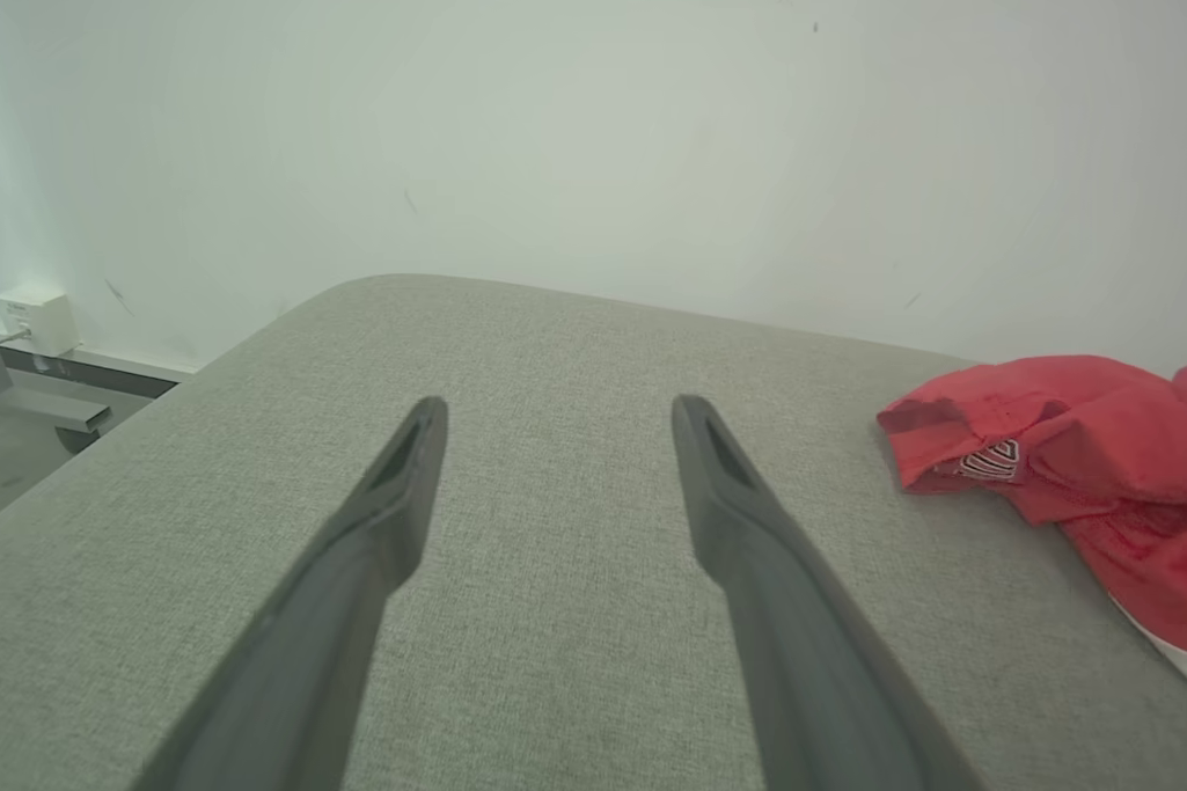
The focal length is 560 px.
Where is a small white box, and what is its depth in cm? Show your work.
Location: (35, 306)
Endpoints: (29, 286), (47, 354)
Size in pixels = √((47 − 29)² + (354 − 286)²) = 70 px
Physical size ≈ 10.6 cm
Distance from the camera = focal length × physical size / size in pixels = 560 × 10.6 / 70 = 84.8 cm
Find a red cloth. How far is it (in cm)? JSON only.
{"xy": [1136, 456], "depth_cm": 21.2}
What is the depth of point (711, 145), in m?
0.57
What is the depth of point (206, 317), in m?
0.77
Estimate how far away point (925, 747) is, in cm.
5.1
